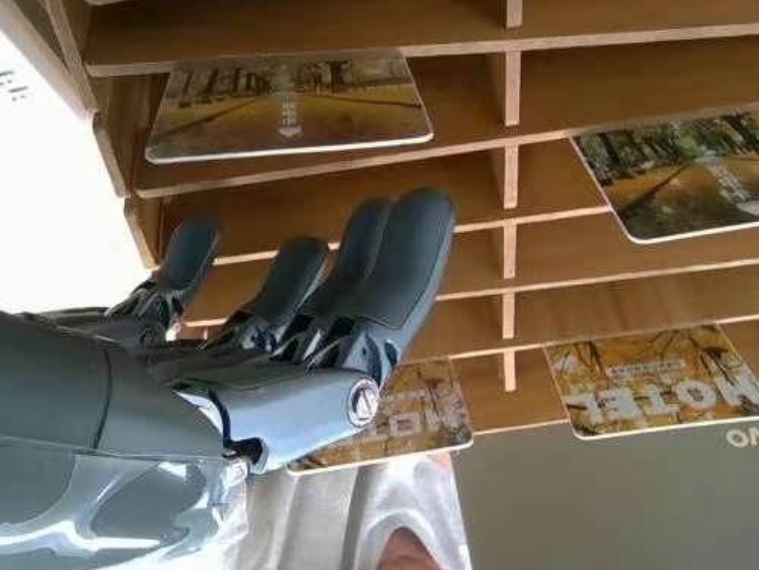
Prompt: From end to end, how long is the card at 658,380? Use a full sentence.
Response: The real-world length of the card at 658,380 comes to approximately 5.3 centimetres.

